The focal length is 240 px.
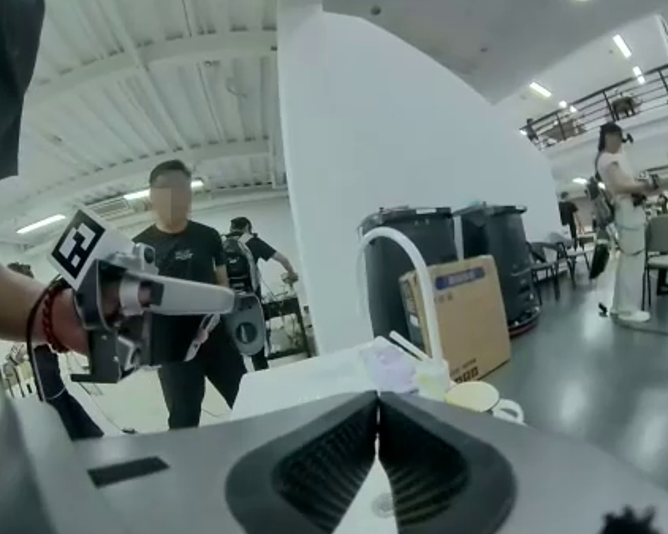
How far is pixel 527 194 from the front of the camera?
2378 mm

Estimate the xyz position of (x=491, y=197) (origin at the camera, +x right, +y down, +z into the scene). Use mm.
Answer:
(1588, -738, 2055)

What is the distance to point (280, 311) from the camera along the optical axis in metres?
2.217

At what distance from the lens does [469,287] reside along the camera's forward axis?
1.157 meters

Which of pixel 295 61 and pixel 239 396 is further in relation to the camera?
pixel 295 61

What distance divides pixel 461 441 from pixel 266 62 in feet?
8.391

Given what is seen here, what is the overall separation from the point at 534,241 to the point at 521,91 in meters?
6.377

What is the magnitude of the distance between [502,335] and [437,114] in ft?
6.760

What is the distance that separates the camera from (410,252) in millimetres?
347

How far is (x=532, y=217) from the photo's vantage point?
2368 mm

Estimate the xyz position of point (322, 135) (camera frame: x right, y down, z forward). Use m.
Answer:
(-0.069, -0.592, 1.014)

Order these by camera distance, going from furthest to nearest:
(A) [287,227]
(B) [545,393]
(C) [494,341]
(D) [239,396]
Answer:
(A) [287,227] > (C) [494,341] > (B) [545,393] > (D) [239,396]

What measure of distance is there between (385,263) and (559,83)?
25.130ft

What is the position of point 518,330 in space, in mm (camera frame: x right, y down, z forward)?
(1391, 493, 1445)

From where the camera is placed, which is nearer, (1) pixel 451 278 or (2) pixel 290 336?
(1) pixel 451 278

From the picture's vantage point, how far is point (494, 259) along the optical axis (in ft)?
4.935

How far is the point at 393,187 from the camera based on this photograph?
161.1 centimetres

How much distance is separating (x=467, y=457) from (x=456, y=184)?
2.229 meters

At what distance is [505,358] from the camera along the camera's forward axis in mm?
1186

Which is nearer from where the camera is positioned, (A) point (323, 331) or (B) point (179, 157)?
(A) point (323, 331)

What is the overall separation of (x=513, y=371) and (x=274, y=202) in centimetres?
435.6

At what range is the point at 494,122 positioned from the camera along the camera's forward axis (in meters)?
2.356

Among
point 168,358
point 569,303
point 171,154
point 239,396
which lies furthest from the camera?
point 171,154
